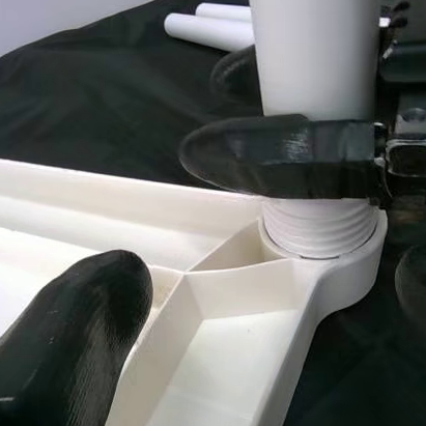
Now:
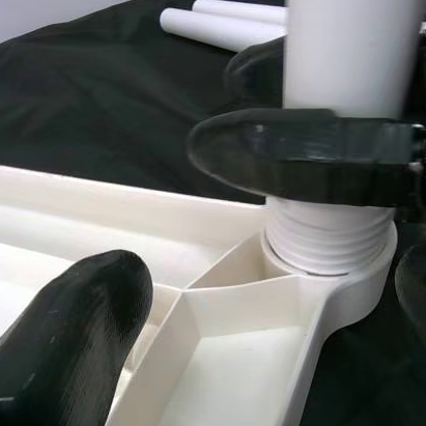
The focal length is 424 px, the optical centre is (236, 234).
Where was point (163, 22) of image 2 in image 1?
[167, 26]
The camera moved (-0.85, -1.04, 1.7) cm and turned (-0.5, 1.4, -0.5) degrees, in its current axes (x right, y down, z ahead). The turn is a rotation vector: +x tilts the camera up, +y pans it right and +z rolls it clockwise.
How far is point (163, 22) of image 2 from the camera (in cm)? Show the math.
Match in image 1: (167, 26)
Lens distortion: small
Corrected for the turn = (167, 26) rotated by (0.5, -1.4, 0.5) degrees = (158, 20)
Parallax in x = 158 - 163 = -5 px, too small to triangulate
Depth ~ 47.8 cm
